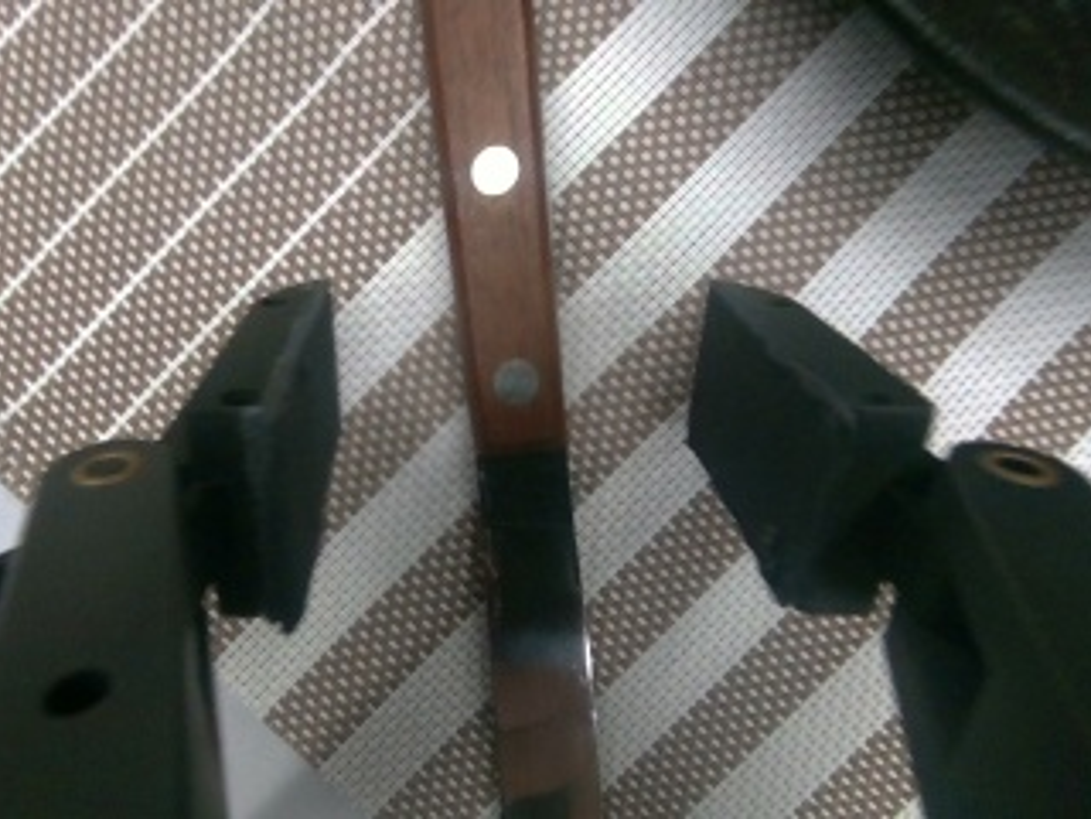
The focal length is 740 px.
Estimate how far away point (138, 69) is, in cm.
10.6
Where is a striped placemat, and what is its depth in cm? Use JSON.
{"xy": [56, 172], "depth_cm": 10.7}
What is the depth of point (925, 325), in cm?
10.6
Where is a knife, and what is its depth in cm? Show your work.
Position in the image: (509, 322)
Edge pixels: (472, 412), (561, 403)
Span in pixels = √((561 − 472)² + (412 − 403)²) = 89 px
Physical span ≈ 1.2 cm
Distance from the camera = focal length × physical span / span in pixels = 740 × 1.2 / 89 = 10.0 cm
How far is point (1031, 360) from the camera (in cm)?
10.6
